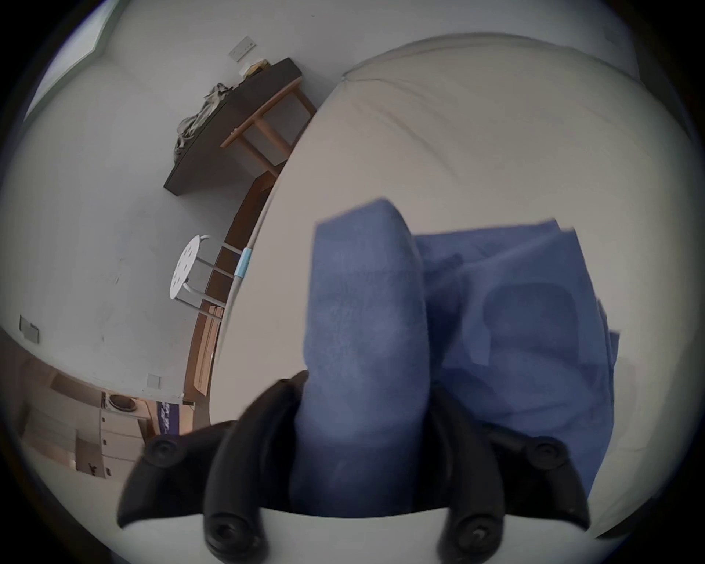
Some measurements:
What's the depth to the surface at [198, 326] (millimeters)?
1163
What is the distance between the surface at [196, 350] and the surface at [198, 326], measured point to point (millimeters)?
166
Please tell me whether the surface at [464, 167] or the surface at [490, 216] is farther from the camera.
surface at [464, 167]
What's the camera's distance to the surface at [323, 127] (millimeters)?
384
